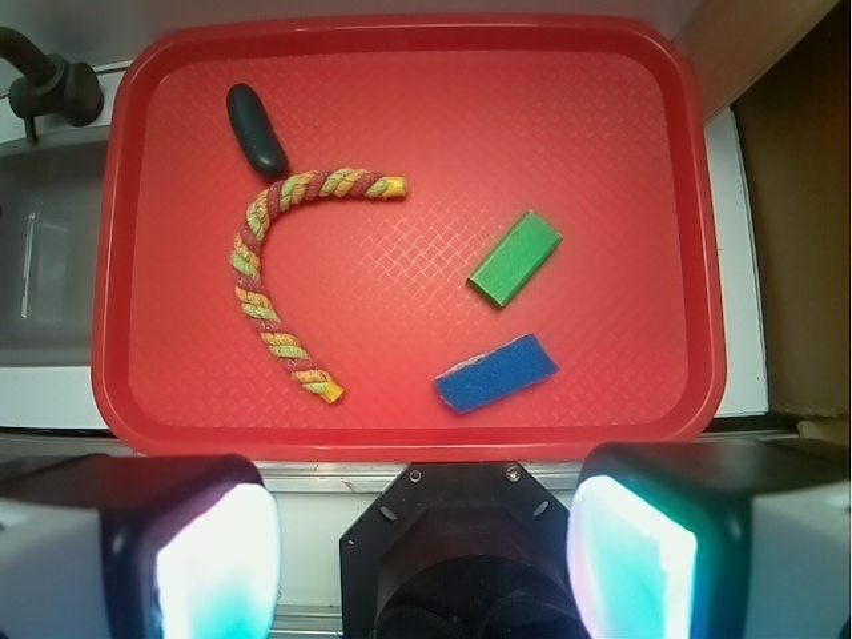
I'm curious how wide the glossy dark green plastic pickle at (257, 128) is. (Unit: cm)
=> 2.5 centimeters.
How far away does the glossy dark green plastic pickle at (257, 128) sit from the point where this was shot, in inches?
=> 11.5 inches.
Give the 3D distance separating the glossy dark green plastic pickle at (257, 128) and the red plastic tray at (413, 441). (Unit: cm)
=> 23.3 centimeters.
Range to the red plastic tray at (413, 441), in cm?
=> 27.8 centimeters.
